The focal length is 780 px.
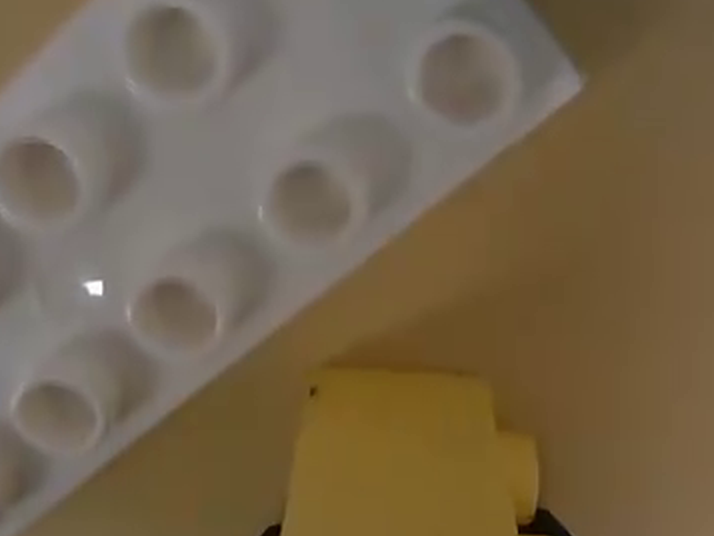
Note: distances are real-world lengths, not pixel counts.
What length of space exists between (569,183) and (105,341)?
5.3 cm

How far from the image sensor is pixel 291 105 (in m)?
0.08

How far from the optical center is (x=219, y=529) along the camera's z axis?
9.8 cm

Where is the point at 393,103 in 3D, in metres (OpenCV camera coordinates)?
(0.004, -0.016, 0.077)

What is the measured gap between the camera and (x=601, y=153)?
7.8cm

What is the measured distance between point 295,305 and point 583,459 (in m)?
0.04

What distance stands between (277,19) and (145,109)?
16 mm

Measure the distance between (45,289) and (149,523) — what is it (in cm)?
3.3

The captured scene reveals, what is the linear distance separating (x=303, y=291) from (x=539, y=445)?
3.3 cm

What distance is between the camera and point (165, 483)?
9.6 cm

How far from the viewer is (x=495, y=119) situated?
0.251ft

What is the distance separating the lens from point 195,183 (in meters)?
0.08

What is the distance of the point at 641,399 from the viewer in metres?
0.09

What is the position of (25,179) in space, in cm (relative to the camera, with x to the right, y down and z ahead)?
(-3.4, -0.9, 8.2)

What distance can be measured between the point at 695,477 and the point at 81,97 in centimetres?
8.1

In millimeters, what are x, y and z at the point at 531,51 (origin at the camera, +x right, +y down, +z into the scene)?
(17, -21, 74)

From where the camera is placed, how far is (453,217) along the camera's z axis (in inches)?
3.19

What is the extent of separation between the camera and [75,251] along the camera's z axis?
8.4cm
